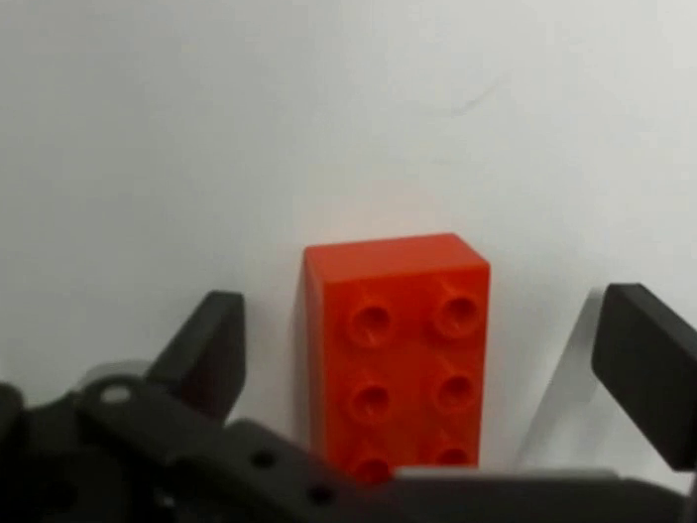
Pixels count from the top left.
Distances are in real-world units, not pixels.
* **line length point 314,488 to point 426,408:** 6.9 centimetres
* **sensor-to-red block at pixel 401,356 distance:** 14.5 centimetres
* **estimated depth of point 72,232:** 14.9 centimetres
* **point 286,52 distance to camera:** 14.6 centimetres
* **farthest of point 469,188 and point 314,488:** Point 469,188
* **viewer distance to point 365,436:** 15.1 centimetres
